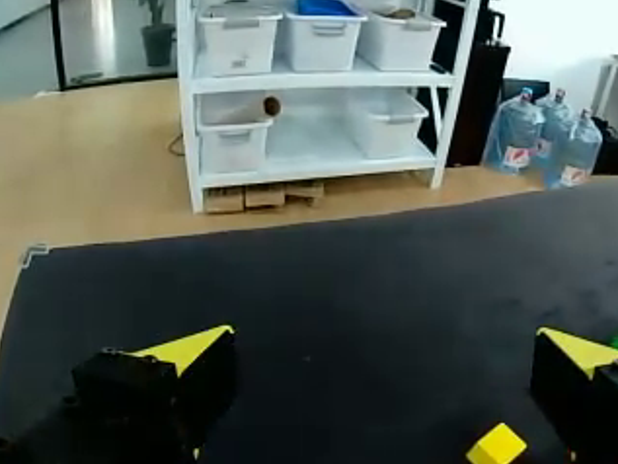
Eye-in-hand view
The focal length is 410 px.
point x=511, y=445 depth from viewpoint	25.8 centimeters.
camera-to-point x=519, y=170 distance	201.8 centimeters.
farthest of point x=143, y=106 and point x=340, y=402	Point x=143, y=106.
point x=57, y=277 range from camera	40.8 centimeters.
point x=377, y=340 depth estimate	37.9 centimeters.
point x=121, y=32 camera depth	256.0 centimeters.
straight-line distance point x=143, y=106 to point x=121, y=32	68.7 centimeters.
